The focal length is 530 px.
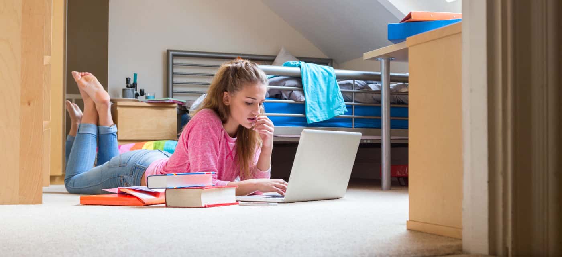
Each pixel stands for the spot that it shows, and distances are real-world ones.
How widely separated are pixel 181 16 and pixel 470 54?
392 cm

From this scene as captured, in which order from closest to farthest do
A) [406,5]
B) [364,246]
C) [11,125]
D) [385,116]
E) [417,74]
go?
[364,246] < [417,74] < [11,125] < [385,116] < [406,5]

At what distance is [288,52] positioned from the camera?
4.68 m

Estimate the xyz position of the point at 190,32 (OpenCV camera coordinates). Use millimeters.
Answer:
(-769, -817, 4504)

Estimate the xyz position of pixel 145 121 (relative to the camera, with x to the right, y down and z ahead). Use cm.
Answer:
(-87, -5, 339)

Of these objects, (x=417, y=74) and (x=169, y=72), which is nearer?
(x=417, y=74)

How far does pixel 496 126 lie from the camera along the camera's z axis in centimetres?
79

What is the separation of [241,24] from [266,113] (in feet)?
7.50

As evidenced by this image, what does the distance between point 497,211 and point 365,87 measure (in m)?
2.11

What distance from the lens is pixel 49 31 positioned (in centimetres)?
164

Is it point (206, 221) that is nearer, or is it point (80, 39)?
point (206, 221)

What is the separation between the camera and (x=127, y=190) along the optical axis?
1.60 meters

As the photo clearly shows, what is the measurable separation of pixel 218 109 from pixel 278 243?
1.09m

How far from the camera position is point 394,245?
84 centimetres

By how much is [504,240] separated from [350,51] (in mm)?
3736

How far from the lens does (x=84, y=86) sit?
2207 mm

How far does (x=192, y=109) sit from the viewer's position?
3121 mm

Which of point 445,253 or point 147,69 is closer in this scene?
point 445,253

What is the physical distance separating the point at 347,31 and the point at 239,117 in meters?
2.52

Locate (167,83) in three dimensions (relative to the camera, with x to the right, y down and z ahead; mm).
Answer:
(-931, -369, 4371)

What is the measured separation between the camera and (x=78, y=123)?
2531mm

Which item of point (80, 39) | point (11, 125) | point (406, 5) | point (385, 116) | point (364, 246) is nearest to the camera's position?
point (364, 246)

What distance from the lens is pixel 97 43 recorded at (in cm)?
434
